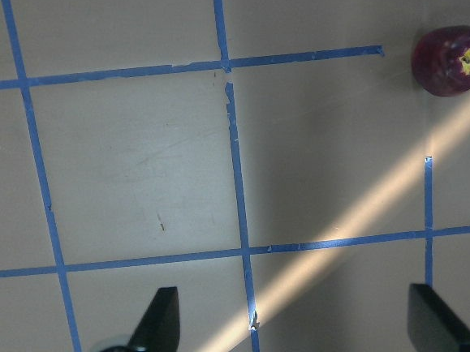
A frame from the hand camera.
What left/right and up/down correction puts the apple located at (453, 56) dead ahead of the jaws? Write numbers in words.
Right by one hundred seventy-eight millimetres; up by one hundred thirty-five millimetres.
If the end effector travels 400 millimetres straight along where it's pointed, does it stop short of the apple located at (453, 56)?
No.
